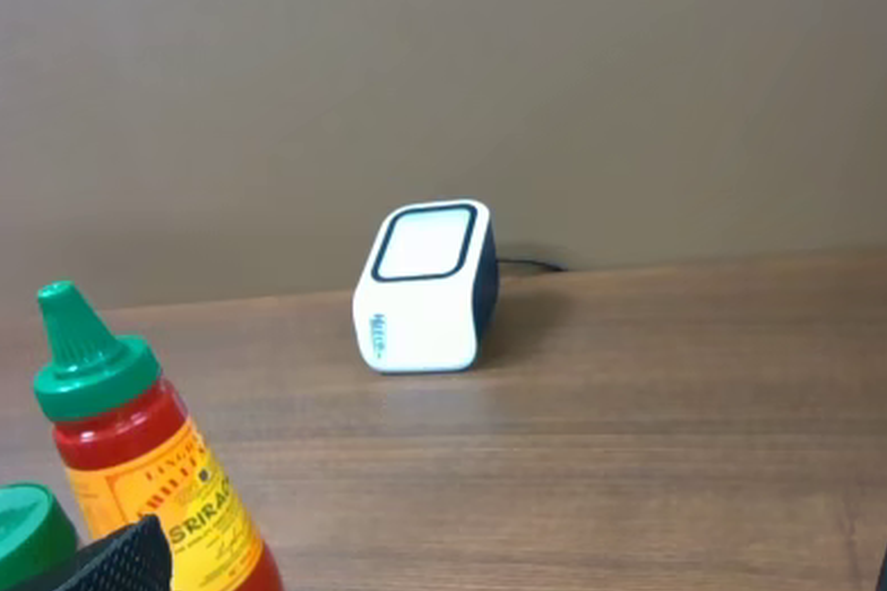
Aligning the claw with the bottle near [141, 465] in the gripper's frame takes 5.5 inches left and 3.7 inches down.
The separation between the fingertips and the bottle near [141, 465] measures 8.7 inches.
